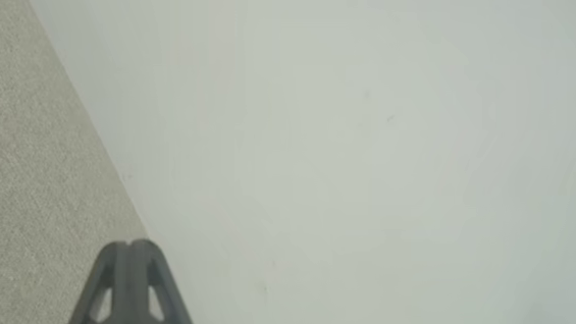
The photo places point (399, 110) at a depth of 68.2 cm.
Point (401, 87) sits 66.7 cm from the camera.
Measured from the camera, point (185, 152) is 67.1 cm away.
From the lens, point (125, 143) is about 65.3 cm away.
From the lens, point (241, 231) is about 74.8 cm away.
